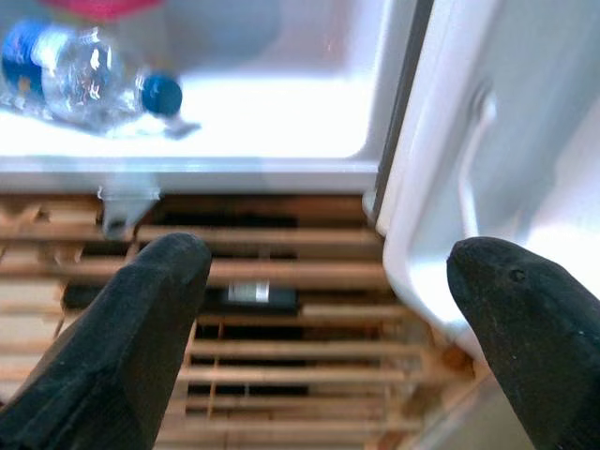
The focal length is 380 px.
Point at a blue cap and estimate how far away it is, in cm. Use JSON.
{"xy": [161, 91], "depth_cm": 25.8}
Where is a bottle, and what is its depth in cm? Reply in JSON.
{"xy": [71, 70], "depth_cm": 25.9}
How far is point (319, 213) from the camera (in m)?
0.28
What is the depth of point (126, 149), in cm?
25.0
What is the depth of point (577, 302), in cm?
6.4
